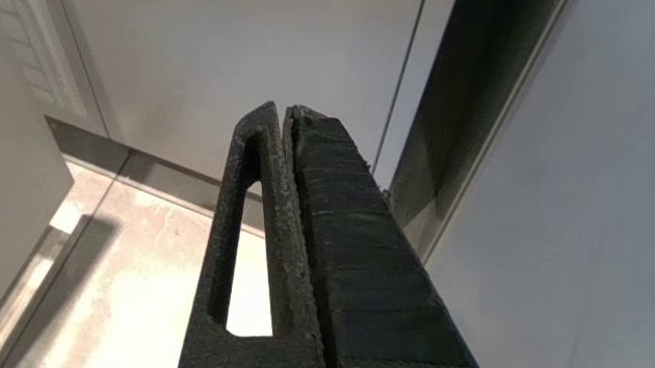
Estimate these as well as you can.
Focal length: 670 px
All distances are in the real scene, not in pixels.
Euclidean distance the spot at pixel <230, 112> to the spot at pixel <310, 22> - 18.2 centimeters.
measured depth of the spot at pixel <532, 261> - 53.4 centimeters.
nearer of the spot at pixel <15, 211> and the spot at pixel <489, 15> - The spot at pixel <489, 15>.
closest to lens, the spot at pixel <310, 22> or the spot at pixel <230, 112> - The spot at pixel <310, 22>.
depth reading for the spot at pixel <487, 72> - 45.2 centimeters.
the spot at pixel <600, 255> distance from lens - 48.8 centimeters.
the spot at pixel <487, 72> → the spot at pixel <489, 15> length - 3.9 centimeters.
